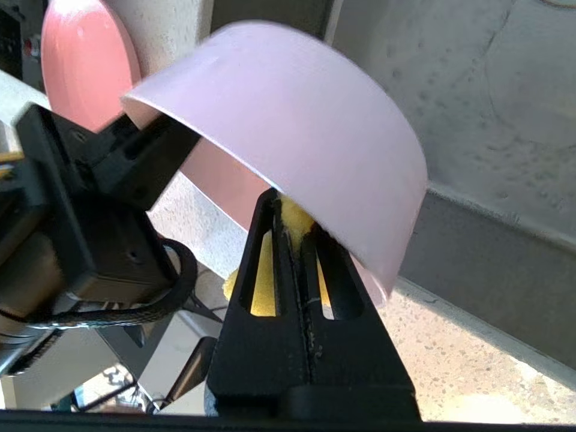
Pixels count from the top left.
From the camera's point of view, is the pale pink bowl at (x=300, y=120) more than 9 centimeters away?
Yes
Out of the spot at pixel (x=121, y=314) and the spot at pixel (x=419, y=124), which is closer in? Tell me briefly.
It looks like the spot at pixel (x=121, y=314) is nearer.
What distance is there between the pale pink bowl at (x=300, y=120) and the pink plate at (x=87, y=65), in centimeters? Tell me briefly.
44.5 centimeters or so.
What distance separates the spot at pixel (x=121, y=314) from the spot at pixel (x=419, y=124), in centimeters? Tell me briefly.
Just about 41.6 centimeters.
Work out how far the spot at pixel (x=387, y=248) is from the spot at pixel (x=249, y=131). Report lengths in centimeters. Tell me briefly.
Around 5.8 centimeters.
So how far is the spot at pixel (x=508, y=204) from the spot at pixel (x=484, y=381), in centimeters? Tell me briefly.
~22.2 centimeters
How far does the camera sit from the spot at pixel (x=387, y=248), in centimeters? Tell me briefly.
Roughly 12.8 centimeters.
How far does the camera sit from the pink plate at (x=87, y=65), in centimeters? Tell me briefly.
Around 45.1 centimeters.
